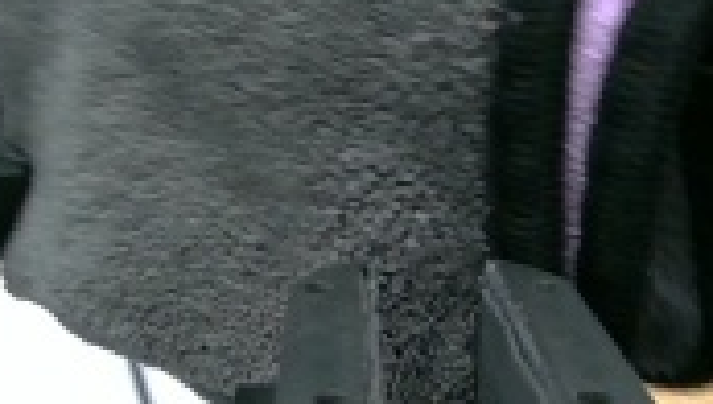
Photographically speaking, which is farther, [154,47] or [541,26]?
[154,47]

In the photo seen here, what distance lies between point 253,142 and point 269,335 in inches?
1.30

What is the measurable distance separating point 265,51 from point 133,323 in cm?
5.8

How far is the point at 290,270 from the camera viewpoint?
147mm

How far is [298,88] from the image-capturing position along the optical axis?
148 mm

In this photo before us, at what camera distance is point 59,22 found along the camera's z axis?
0.18 metres

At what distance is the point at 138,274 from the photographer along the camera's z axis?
169 millimetres

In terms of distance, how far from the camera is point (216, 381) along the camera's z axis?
159mm

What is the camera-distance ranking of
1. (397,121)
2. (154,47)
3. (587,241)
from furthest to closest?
1. (154,47)
2. (397,121)
3. (587,241)

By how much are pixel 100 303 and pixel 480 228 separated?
8.8cm

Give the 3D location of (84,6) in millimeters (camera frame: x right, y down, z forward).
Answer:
(-53, -38, 177)

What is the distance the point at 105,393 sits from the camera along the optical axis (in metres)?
0.47

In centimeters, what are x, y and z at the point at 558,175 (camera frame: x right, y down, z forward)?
(2.4, -0.3, 10.9)

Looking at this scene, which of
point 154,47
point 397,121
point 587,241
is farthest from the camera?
point 154,47

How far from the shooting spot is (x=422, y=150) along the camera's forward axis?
136mm

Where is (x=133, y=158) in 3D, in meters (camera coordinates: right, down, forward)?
(-0.042, -0.008, 0.170)

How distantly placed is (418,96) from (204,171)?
45mm

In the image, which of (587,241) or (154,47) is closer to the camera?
(587,241)

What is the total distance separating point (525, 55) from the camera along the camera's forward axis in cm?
12.6

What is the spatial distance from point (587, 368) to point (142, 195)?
109mm

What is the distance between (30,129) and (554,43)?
120 mm

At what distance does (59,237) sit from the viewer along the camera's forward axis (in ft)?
0.60

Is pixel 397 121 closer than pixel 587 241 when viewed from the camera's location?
No
